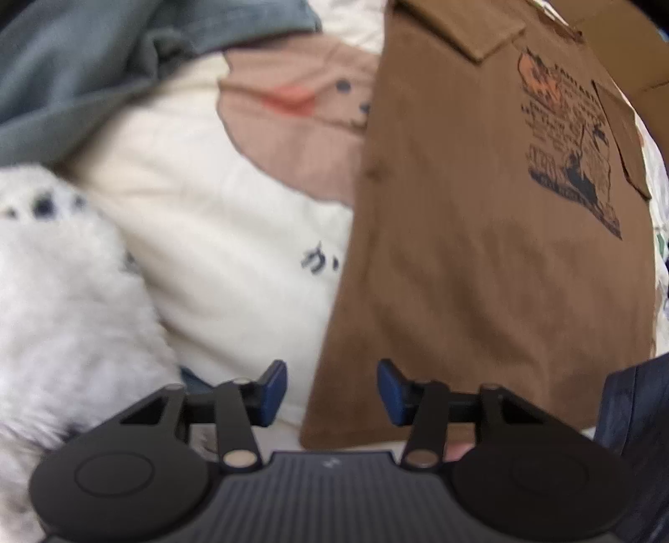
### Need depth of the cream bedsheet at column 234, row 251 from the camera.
Roughly 6.8in.

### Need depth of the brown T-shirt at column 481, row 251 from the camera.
Roughly 8.3in.

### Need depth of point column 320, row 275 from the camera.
Roughly 7.4in.

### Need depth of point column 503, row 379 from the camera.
Roughly 8.9in.

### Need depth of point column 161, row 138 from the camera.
Roughly 6.1in.

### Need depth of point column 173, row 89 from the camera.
Roughly 6.3in.

